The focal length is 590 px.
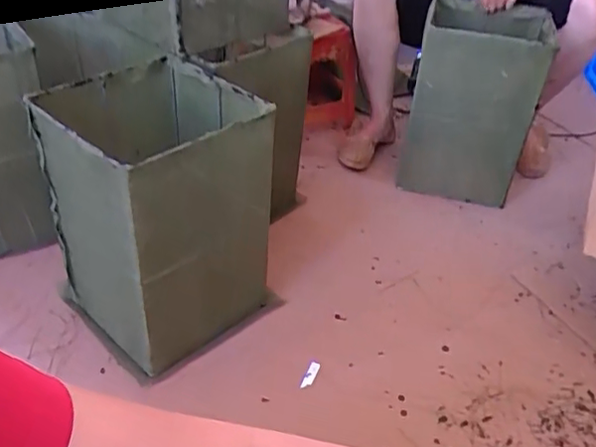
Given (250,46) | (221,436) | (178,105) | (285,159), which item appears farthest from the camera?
(250,46)

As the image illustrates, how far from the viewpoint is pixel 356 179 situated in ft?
5.127

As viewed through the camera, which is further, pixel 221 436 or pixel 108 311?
pixel 108 311

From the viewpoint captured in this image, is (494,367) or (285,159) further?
(285,159)

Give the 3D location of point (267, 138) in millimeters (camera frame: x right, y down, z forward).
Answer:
(-46, -130, 900)

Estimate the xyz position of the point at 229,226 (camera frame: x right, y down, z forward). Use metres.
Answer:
(-0.121, 0.006, 1.043)

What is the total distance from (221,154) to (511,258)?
747mm

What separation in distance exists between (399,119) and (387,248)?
2.382ft

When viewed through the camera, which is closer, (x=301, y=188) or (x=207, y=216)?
(x=207, y=216)

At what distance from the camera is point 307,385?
101.4 cm

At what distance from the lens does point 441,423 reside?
95.5 cm

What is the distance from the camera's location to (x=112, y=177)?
775 millimetres

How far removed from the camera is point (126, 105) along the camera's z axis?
0.995 meters

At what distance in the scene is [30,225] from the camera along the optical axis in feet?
3.793

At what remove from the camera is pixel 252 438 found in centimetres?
35.2

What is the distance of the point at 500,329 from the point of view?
1.147 m

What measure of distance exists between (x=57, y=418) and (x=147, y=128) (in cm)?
79.9

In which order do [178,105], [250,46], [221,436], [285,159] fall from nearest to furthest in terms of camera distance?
1. [221,436]
2. [178,105]
3. [285,159]
4. [250,46]

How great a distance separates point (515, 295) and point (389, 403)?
1.355 ft

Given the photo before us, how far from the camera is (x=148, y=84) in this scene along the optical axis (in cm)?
99.7

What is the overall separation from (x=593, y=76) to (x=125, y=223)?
72.20 inches

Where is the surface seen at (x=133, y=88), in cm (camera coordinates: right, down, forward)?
(-27.4, -22.4, 98.1)

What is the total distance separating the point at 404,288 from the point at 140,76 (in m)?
0.652
